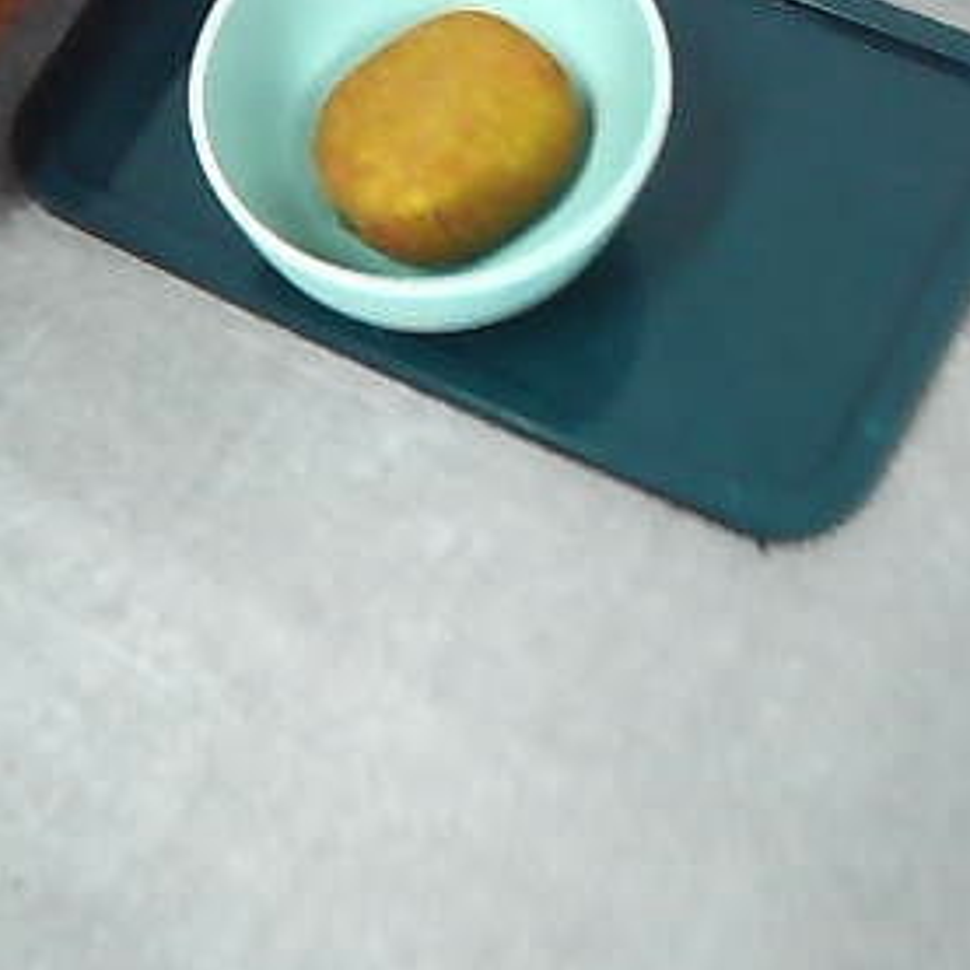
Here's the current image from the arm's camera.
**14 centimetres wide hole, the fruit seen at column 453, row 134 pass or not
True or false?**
True.

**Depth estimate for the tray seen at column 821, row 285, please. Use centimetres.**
Roughly 43.2 centimetres.

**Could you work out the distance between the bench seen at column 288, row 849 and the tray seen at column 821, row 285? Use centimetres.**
Roughly 21.0 centimetres.

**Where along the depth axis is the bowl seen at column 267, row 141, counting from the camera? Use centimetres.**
Roughly 42.3 centimetres.

